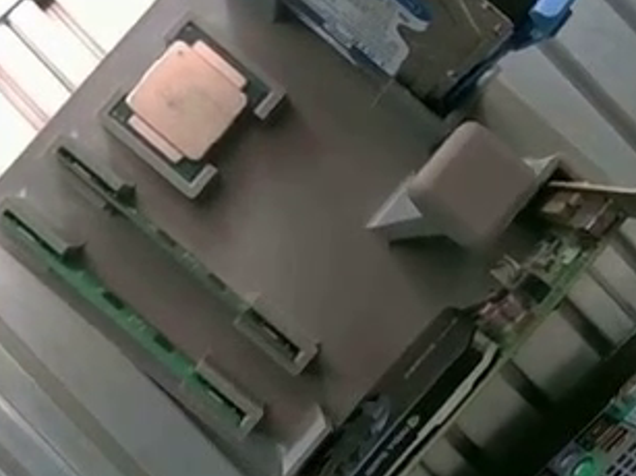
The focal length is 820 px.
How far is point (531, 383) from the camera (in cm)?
38.5
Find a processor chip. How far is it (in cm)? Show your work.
Pixel: (187, 100)
Opposite edges: (149, 143), (224, 60)
Size in the image = √((224 − 149)² + (143 − 60)²) = 112 px
True size ≈ 4.9 cm
Depth = focal length × true size ÷ size in the image = 820 × 4.9 ÷ 112 = 35.9 cm
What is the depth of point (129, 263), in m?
0.370
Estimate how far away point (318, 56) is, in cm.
37.5
